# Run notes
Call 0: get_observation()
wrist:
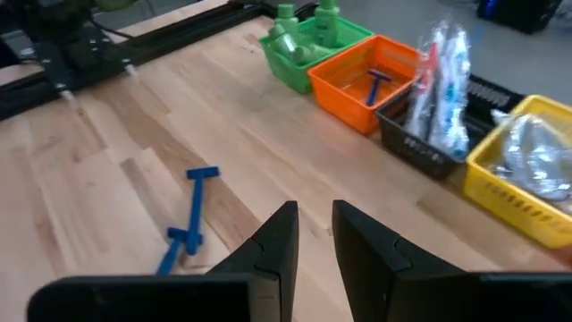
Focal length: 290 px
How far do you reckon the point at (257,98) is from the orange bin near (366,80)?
177 millimeters.
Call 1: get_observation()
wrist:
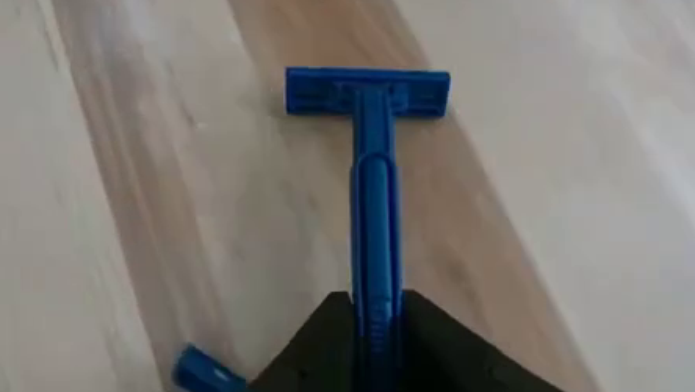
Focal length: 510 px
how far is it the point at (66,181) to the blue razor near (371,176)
73 millimeters.
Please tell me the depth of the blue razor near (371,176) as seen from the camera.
106 millimeters.
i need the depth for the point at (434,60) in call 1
138 millimeters.
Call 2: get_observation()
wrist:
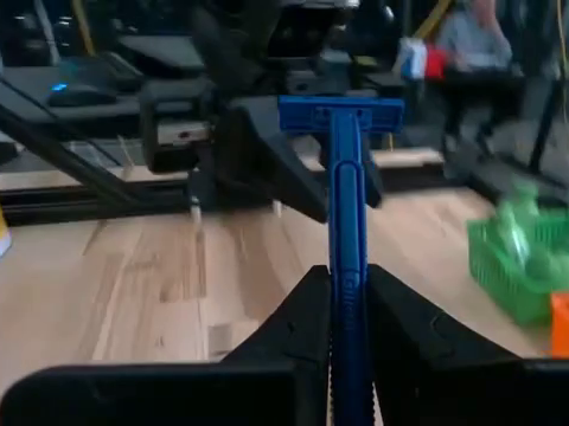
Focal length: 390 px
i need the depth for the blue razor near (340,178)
106 millimeters.
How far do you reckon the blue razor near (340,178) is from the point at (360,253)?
23 millimeters.
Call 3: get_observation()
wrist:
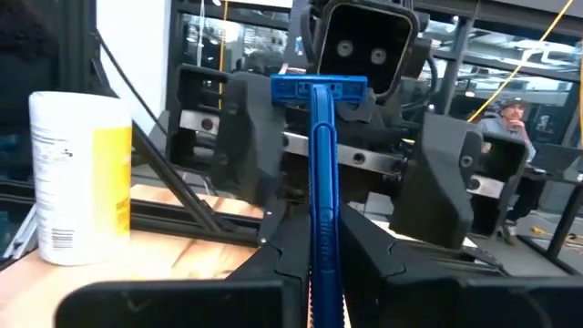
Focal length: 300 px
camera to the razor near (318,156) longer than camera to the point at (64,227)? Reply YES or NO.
NO.
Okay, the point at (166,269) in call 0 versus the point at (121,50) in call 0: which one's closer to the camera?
The point at (166,269) in call 0.
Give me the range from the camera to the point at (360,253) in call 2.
96 millimeters.
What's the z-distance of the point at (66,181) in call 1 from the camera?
118 millimeters.
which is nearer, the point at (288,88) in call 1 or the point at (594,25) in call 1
The point at (288,88) in call 1.
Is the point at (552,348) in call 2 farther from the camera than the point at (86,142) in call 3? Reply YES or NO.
NO.
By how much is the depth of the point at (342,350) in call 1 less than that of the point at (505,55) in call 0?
1938 millimeters.
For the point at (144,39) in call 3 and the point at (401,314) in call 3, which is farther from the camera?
The point at (144,39) in call 3.
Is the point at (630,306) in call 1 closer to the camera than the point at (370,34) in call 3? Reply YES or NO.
YES.
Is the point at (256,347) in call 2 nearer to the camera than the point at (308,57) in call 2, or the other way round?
The point at (256,347) in call 2.
